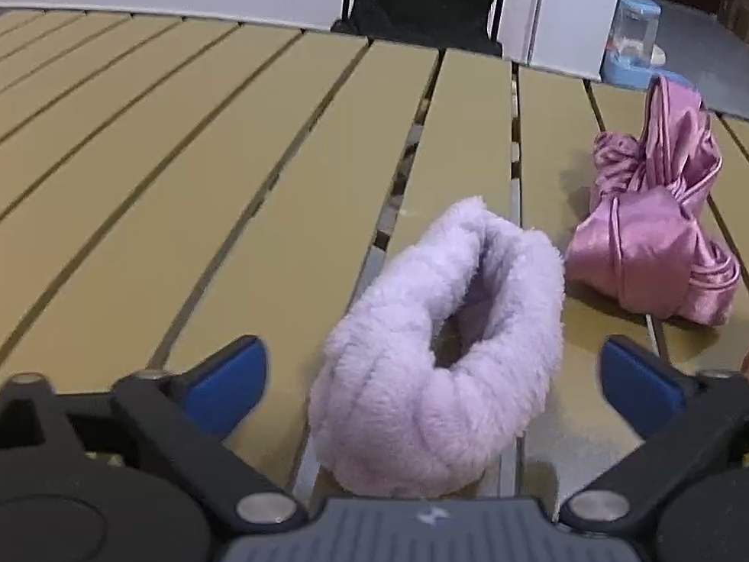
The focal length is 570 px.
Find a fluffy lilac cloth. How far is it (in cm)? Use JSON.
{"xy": [398, 424], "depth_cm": 11.7}
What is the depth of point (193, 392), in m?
0.10
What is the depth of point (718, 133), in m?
0.40
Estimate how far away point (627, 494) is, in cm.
6.3
